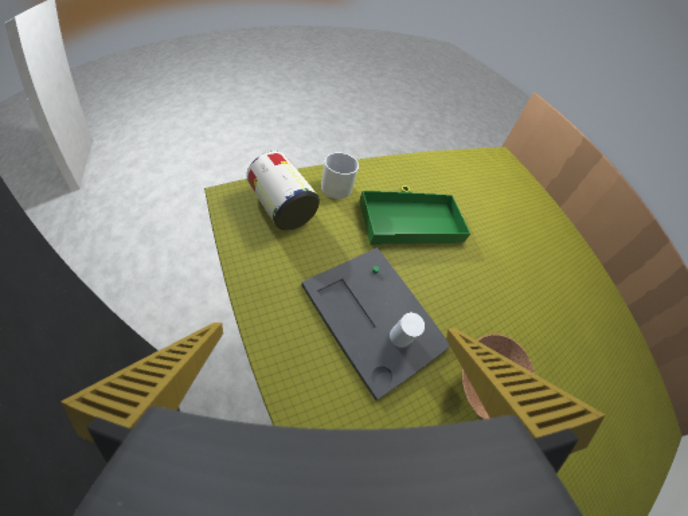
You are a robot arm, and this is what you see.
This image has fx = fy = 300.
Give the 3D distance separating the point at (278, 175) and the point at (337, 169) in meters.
0.141 m
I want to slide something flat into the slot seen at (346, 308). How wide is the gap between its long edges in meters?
0.040 m
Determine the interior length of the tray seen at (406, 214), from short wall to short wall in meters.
0.172 m
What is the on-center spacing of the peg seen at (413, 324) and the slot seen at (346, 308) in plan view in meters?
0.079 m
